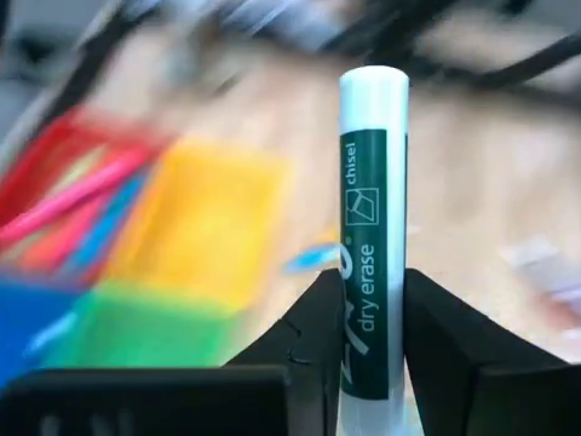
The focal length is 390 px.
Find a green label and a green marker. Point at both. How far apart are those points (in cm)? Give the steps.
Green label: at (363, 143), depth ~ 8.7 cm
Green marker: at (374, 85), depth ~ 8.6 cm
Difference in the image plane ~ 1.3 cm
Depth difference = 8.7 - 8.6 = 0.1 cm
Total distance = sqrt(difference in the image plane**2 + depth difference**2) = sqrt(1.3**2 + 0.1**2) = 1.3 cm
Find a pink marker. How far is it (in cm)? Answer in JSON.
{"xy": [53, 206], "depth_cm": 35.8}
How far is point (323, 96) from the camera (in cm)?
52.3
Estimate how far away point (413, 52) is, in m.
0.55
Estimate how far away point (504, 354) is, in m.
0.06
